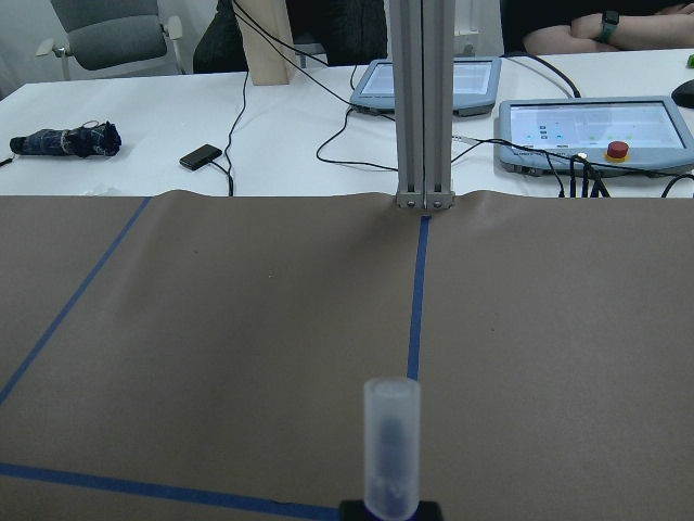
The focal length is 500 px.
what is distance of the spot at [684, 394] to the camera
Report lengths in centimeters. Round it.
41
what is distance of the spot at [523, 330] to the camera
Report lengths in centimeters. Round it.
48
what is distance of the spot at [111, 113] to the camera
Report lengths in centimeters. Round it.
123
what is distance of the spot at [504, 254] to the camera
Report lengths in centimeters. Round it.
55
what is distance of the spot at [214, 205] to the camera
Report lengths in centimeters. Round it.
69
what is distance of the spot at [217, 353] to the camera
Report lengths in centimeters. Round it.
50
